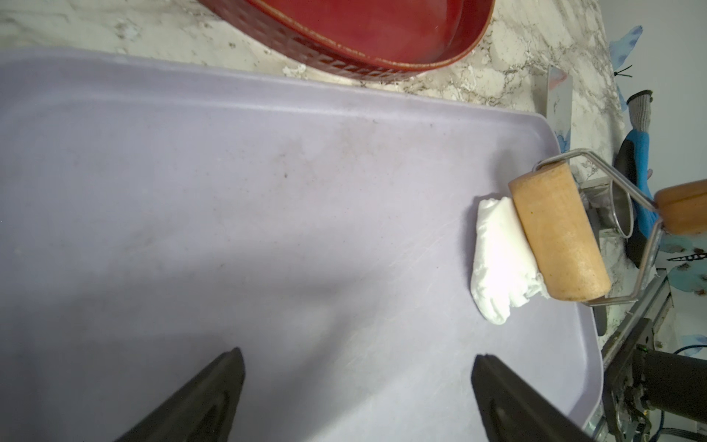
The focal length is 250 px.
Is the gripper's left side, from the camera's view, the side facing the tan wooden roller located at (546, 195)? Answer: No.
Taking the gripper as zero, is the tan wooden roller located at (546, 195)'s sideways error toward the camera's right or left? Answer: Right.
